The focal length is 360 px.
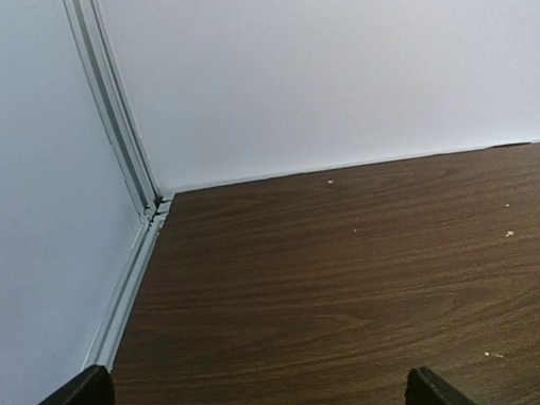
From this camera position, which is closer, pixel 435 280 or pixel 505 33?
pixel 435 280

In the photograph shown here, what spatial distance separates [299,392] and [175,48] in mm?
387

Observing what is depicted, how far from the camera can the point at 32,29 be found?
272mm

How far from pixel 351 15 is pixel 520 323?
0.363 meters

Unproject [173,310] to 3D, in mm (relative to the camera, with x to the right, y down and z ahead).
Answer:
(-82, 93, 288)

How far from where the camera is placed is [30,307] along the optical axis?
236mm

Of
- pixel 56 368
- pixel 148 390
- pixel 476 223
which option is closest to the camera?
pixel 148 390

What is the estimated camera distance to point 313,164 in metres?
0.467

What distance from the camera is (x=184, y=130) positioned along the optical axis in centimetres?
45.0

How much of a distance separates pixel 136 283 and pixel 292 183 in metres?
0.217

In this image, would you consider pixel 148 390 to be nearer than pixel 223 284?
Yes

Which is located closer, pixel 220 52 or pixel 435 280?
pixel 435 280

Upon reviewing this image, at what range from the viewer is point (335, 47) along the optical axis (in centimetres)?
39.7

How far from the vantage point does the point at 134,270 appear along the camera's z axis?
0.346m

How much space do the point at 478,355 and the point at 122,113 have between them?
456 millimetres

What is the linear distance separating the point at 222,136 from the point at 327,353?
311 mm

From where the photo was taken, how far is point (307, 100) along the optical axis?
43.0 cm

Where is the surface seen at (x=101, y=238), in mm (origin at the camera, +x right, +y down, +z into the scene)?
(-191, 41, 374)

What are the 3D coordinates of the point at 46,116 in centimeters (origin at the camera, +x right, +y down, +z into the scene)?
(-21.8, -8.5, 29.5)

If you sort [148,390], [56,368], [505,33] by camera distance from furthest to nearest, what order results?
[505,33], [56,368], [148,390]

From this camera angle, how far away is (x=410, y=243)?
0.306 meters

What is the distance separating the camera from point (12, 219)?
0.770 ft

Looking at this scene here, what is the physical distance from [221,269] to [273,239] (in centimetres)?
6.0
